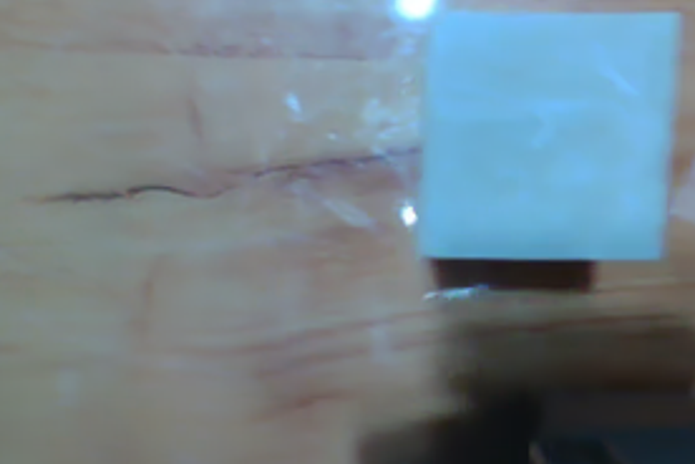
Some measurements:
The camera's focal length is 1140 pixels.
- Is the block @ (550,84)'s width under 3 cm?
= No.
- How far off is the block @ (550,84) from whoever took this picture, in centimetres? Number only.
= 26.7
